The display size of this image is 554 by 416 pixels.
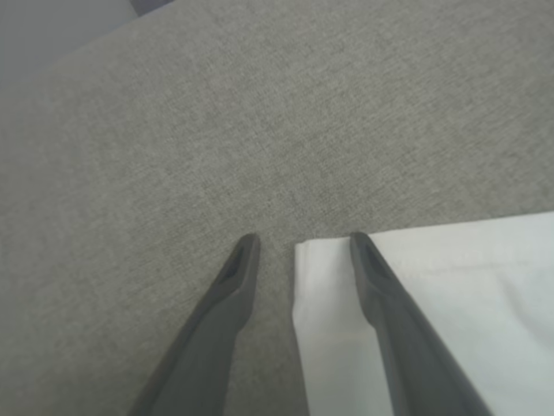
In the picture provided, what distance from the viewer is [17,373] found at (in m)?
0.09

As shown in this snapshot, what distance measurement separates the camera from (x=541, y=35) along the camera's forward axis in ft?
0.37

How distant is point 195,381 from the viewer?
6.6 cm

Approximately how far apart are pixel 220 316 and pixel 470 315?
8.1cm

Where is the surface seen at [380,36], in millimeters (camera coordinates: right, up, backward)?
(43, 71, -114)

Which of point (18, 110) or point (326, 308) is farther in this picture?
point (18, 110)

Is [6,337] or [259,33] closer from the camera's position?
[6,337]

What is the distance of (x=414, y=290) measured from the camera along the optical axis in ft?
0.29

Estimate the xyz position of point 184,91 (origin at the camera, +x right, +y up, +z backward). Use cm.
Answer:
(-3.4, 4.3, -11.2)

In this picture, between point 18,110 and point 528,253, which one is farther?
point 18,110

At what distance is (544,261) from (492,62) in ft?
0.27

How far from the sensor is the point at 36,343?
91mm

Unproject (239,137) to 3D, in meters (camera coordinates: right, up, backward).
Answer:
(-0.013, 0.025, -0.105)

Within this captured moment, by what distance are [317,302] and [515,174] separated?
89mm

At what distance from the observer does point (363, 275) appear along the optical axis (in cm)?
7.9

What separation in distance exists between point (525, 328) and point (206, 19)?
0.553ft

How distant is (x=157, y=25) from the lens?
0.12 m

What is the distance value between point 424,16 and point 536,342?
0.14 meters

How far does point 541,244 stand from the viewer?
88 mm

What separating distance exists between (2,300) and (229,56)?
0.11 meters

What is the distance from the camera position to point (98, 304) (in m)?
0.09
